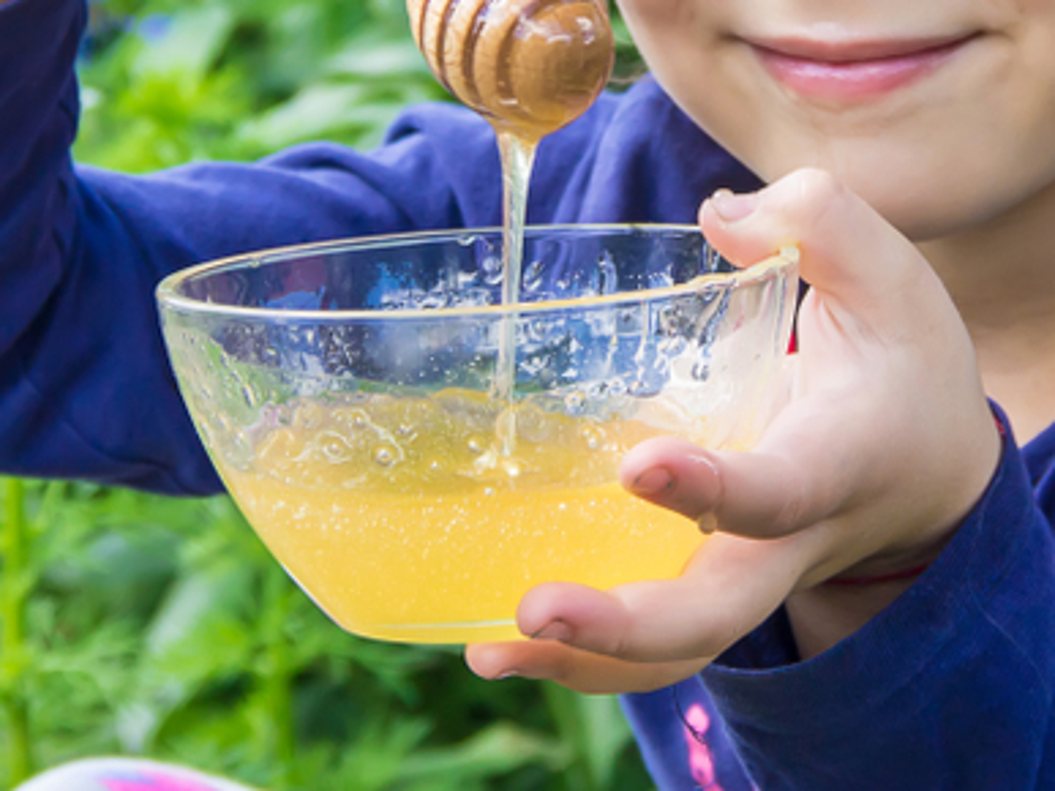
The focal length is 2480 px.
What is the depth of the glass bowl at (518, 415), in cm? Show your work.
Edges: (165, 339), (799, 287)
True span ≈ 25.2 cm
Span in pixels = √((799 - 165)² + (339 - 287)²) = 636 px
Depth = focal length · true span / span in pixels = 2480 · 25.2 / 636 = 98.3 cm
